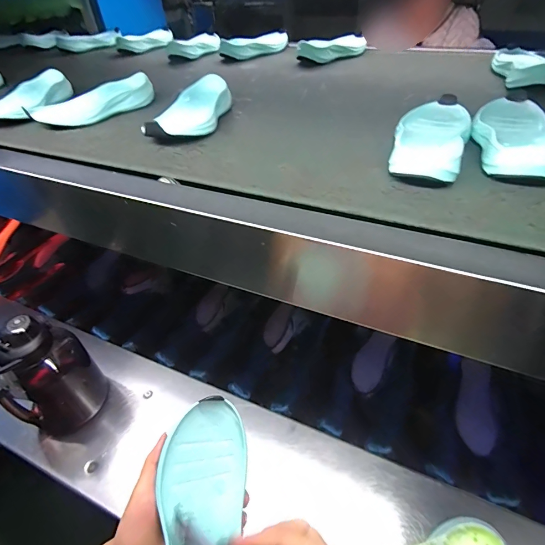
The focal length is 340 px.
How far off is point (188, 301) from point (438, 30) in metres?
1.244

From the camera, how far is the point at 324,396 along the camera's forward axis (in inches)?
27.78

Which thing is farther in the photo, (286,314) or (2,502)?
(2,502)

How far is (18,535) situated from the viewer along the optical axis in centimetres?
128.4

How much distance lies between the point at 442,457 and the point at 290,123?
2.062 feet

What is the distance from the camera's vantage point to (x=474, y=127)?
431mm

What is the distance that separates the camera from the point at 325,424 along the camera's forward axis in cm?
64.2

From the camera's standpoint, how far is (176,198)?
358 mm

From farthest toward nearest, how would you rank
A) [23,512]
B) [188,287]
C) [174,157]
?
[23,512]
[188,287]
[174,157]

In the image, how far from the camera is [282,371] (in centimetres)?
75.4

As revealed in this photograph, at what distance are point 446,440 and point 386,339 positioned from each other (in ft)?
0.668

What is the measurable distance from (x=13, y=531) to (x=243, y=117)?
167.9cm

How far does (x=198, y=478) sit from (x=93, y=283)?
75.8 cm

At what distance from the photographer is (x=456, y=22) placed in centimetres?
114.5

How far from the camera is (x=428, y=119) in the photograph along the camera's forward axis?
0.451 meters

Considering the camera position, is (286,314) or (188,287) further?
(188,287)

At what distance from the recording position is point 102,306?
922 mm

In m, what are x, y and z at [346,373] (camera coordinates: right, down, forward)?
(0.153, 0.206, 0.708)

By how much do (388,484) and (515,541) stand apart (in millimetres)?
176

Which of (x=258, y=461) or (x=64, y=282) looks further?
(x=64, y=282)

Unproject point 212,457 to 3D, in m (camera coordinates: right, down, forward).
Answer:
(-0.059, 0.182, 0.339)

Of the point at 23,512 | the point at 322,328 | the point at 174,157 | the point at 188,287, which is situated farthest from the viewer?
the point at 23,512

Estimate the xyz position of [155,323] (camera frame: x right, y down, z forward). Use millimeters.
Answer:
(-288, 126, 851)
